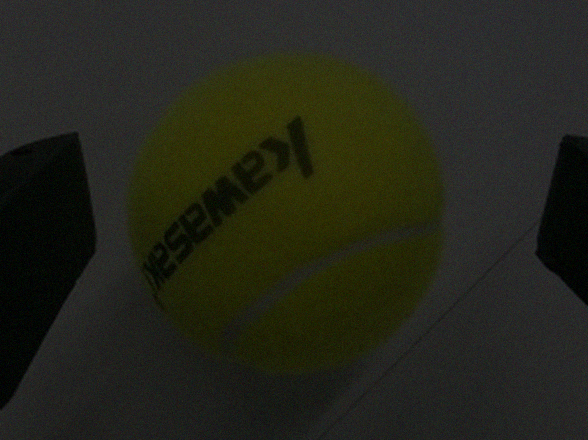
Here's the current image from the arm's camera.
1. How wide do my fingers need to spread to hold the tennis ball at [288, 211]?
about 5.6 cm
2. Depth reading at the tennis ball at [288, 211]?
about 7.6 cm
